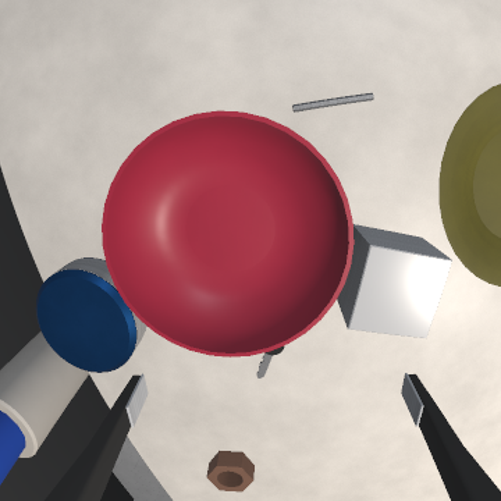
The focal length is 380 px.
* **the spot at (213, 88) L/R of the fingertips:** Left
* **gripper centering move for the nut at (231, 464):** 39 mm to the left, 178 mm down
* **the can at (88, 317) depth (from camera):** 246 mm
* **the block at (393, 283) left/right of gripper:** Right
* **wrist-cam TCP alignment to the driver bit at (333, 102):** 39 mm to the right, 120 mm up
